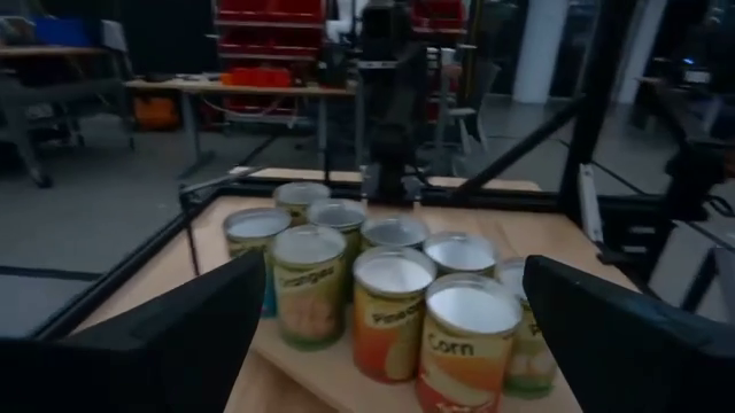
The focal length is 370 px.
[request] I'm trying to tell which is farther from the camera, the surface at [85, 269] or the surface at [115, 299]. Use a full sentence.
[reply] Depth comparison of the surface at [85, 269] and the surface at [115, 299]: the farther is the surface at [85, 269].
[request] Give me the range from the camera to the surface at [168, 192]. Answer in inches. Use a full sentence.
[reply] Along the camera's viewing axis, the surface at [168, 192] is 118.6 inches out.
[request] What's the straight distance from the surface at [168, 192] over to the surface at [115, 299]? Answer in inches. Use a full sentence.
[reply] The segment joining the surface at [168, 192] and the surface at [115, 299] has a length of 113.5 inches.
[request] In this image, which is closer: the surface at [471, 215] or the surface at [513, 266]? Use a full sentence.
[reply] Comparing the surface at [471, 215] and the surface at [513, 266], the smaller distance from the camera belongs to the surface at [513, 266].
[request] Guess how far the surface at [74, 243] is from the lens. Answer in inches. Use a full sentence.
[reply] The depth at the surface at [74, 243] is 88.9 inches.
